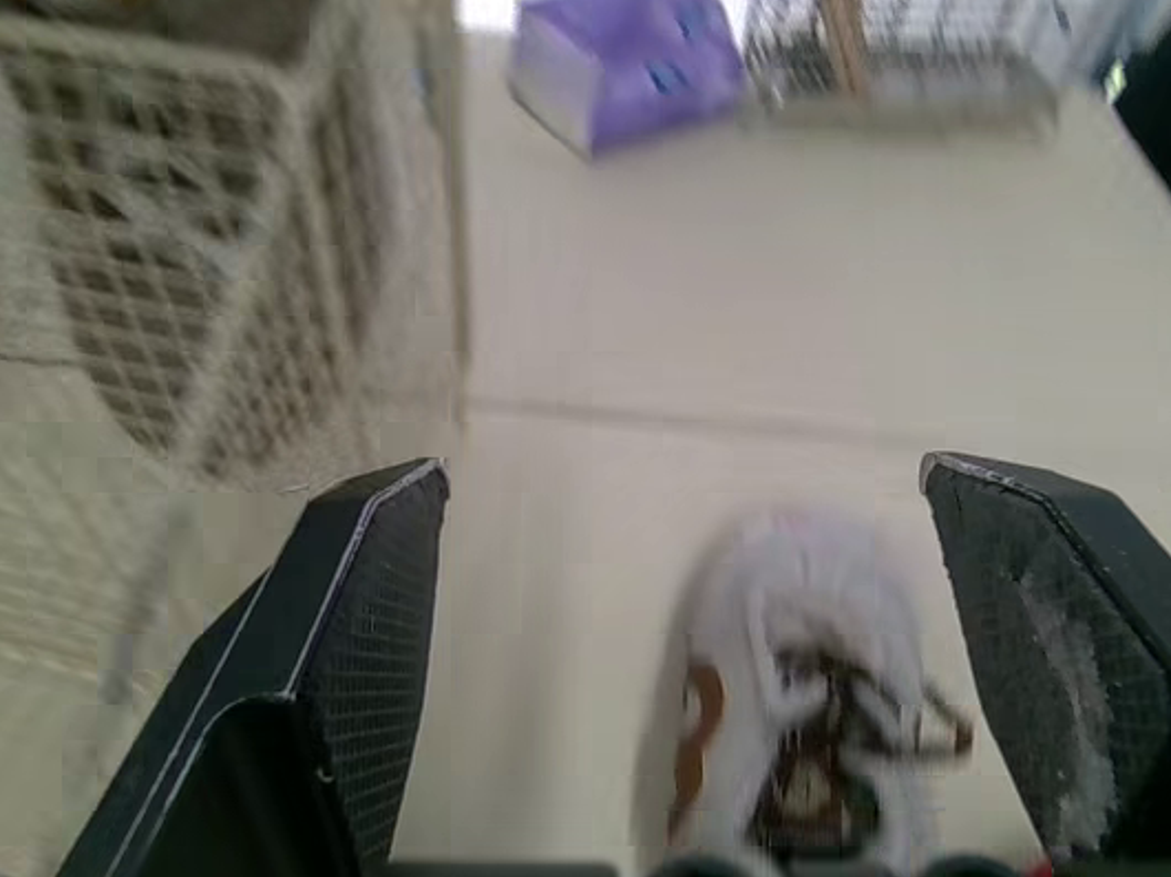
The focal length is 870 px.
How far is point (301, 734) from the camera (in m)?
0.060
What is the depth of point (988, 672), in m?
0.086
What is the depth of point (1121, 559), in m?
0.069
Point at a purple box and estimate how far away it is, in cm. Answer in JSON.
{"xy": [677, 65], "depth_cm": 52.1}
